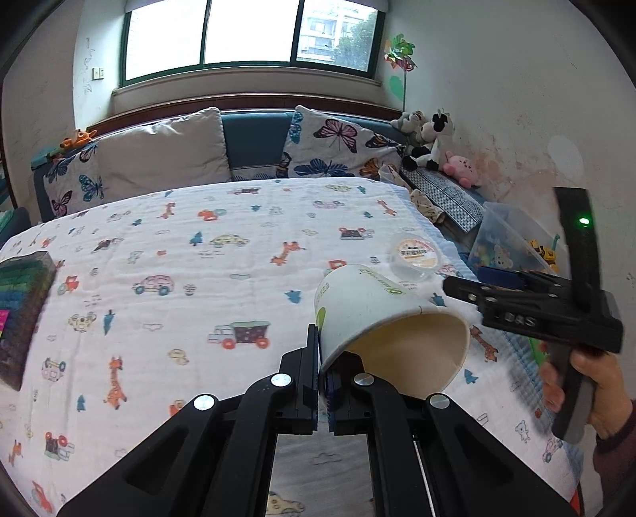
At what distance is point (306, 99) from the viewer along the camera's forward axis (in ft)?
4.080

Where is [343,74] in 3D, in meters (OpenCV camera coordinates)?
(0.193, -1.420, 1.494)

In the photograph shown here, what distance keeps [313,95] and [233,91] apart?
57.8cm

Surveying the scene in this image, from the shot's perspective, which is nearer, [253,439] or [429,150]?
[253,439]

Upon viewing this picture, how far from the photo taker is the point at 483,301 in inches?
5.65

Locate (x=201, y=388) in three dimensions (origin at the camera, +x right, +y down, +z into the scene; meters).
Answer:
(-0.091, 0.101, 0.158)

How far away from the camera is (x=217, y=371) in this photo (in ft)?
0.563

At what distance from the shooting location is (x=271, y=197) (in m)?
0.401

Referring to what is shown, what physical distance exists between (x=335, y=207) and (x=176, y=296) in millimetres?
277

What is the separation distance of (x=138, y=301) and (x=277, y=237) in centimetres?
18.8

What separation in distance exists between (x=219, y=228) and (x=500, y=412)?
0.402 meters

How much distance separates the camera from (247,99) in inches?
45.21

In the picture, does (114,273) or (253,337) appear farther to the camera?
(114,273)

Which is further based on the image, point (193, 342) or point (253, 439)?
point (193, 342)

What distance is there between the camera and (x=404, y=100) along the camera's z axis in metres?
1.321

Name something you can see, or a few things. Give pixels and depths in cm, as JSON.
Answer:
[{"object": "white paper cup", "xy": [378, 322], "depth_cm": 8.7}]

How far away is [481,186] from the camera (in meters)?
0.994

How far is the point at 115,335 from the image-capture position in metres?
0.172
